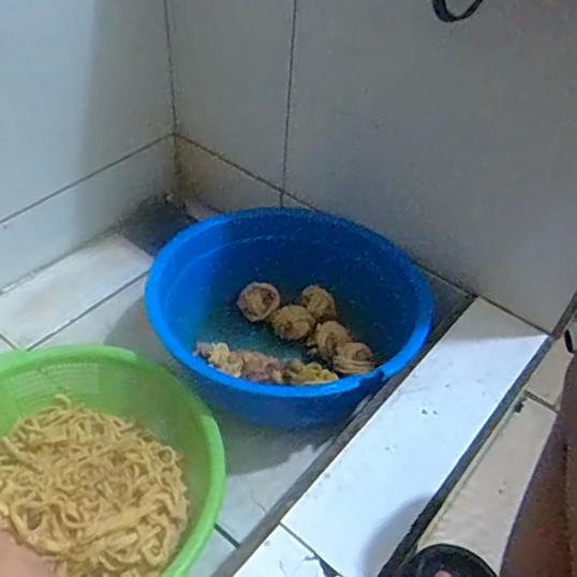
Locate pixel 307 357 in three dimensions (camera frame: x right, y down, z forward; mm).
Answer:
(24, 87, 775)

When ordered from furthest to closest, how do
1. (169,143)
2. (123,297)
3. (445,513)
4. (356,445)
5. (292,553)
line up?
(169,143), (123,297), (445,513), (356,445), (292,553)

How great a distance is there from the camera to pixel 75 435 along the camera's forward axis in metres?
0.640

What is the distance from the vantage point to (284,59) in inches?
29.76

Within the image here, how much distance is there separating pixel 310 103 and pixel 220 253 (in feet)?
0.746

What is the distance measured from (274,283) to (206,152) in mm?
244

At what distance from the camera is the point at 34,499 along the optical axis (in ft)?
1.801

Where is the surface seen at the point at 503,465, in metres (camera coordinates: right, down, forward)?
(0.294, 0.243, 0.845)

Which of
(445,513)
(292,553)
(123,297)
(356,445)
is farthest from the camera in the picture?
(123,297)

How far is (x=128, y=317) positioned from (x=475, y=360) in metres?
0.461

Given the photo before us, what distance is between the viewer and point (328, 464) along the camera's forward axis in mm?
571

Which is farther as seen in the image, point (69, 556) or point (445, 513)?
point (445, 513)

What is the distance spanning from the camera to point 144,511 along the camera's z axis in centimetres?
56.7

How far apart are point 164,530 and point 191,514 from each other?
3.1 cm

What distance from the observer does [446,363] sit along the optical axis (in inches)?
26.87

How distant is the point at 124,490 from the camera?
58.4cm

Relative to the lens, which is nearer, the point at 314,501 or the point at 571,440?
the point at 571,440

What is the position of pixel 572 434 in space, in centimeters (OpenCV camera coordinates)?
(18.6, 9.6, 40.5)

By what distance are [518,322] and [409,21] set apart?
358mm

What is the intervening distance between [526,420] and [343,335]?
32.2 centimetres

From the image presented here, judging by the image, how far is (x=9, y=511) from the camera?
53.9 cm

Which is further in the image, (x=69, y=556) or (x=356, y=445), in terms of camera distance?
(x=356, y=445)

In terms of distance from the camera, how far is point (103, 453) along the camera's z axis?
612 millimetres
